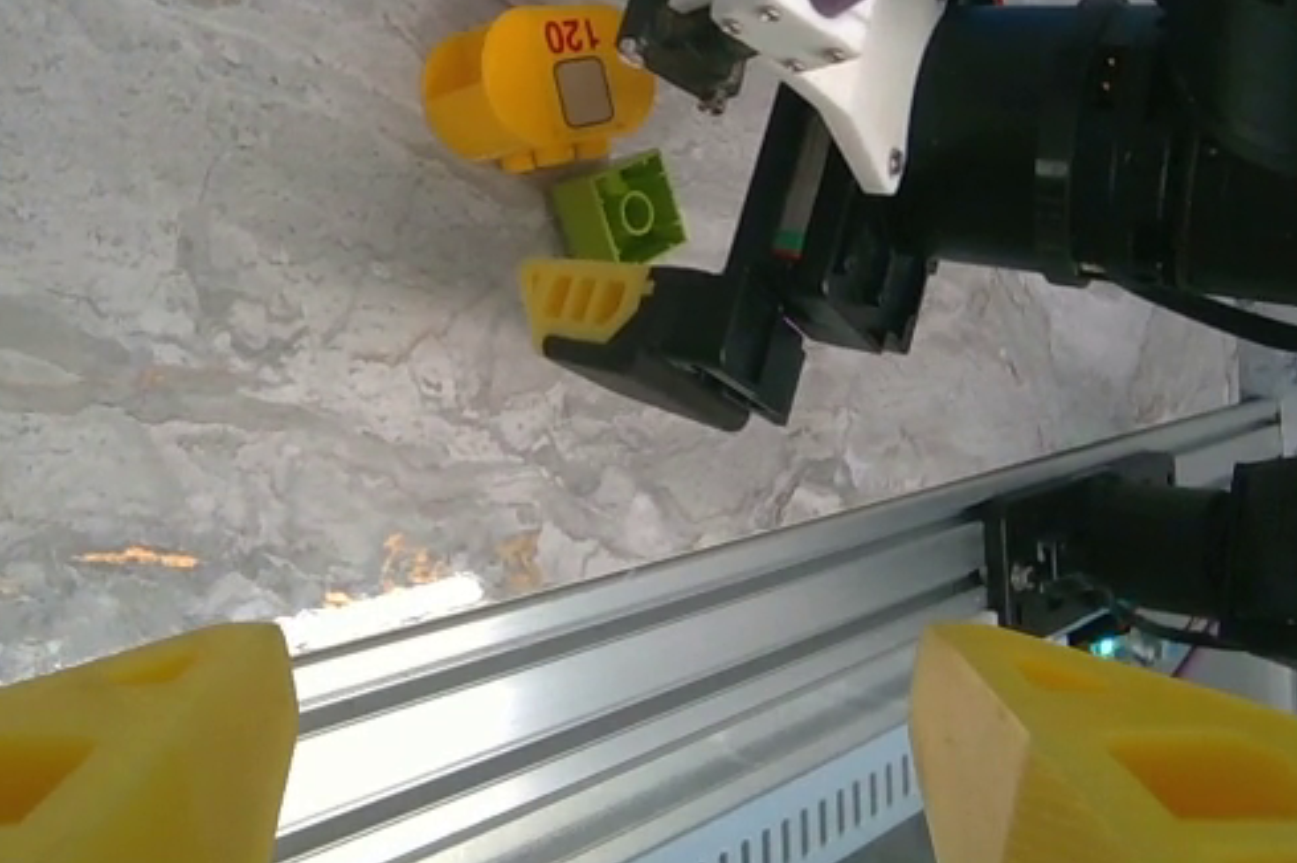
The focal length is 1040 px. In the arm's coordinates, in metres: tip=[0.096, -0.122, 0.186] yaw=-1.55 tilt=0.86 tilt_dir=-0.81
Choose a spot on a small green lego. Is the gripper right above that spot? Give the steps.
Small green lego: at (618, 213)
Spot straight below the gripper: (76, 505)
Gap right in the image ≈ 0.143 m
Gap up in the image ≈ 0.078 m
Image right, in the arm's axes = (cos(yaw), sin(yaw)) = (cos(-1.55), sin(-1.55)) = (0.021, -1.000)
Image up, in the arm's axes = (-sin(yaw), cos(yaw)) = (1.000, 0.021)
Move = gap right · image right + gap up · image up = 0.143 · (0.021, -1.000) + 0.078 · (1.000, 0.021) = (0.081, -0.141) m
Goal = tip + move = (0.096, -0.122) + (0.081, -0.141) = (0.177, -0.263) m
Distance to move = √(0.081² + (-0.141)²) = 0.163 m
Lined up (within 0.02 m)? 0.163 ≥ 0.02, so no
